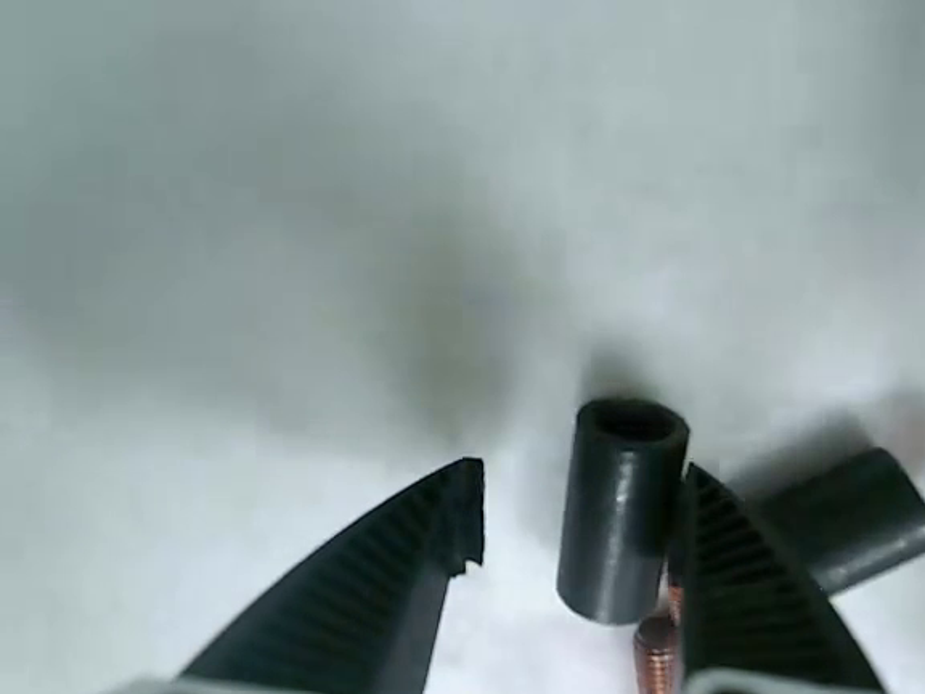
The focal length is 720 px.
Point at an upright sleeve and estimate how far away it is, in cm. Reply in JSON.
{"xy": [625, 511], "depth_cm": 11.1}
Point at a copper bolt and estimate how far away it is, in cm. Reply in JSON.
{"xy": [657, 680], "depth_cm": 13.6}
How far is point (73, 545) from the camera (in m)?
0.133
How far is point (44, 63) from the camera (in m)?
0.101
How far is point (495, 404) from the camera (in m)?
0.122
